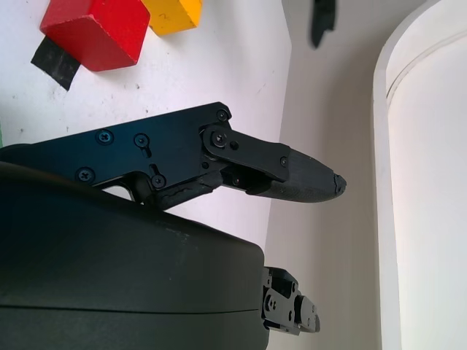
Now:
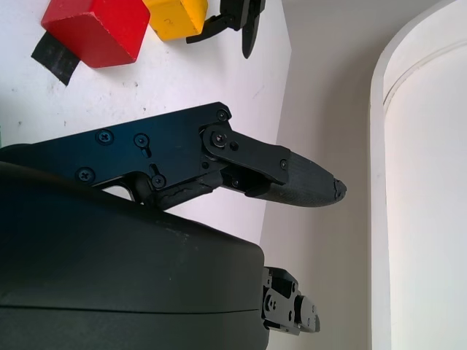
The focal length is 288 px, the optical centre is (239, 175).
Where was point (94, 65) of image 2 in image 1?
[95, 69]
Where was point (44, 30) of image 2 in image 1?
[44, 35]
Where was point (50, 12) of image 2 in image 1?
[49, 16]
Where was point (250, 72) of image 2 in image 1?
[251, 71]
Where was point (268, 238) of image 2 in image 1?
[274, 238]
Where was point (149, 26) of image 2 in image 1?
[149, 27]
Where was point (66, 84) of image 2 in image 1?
[67, 89]
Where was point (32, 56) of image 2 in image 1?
[32, 62]
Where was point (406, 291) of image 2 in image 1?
[414, 287]
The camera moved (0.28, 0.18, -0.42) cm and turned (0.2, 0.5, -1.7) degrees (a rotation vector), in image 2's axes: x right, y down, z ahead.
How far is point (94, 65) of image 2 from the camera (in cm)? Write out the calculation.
Same point in image 1: (95, 69)
Lens distortion: small
With the camera's turn undone = (95, 69) rotated by (-0.2, -0.5, 1.7) degrees = (95, 65)
Disparity in x = 95 − 94 = 1 px, too small to triangulate
Depth ≈ 23.3 cm
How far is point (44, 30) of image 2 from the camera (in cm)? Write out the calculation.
Same point in image 1: (44, 35)
Lens distortion: small
With the camera's turn undone = (44, 35) rotated by (-0.2, -0.5, 1.7) degrees = (45, 30)
Disparity in x = 45 − 44 = 1 px, too small to triangulate
Depth ≈ 19.9 cm
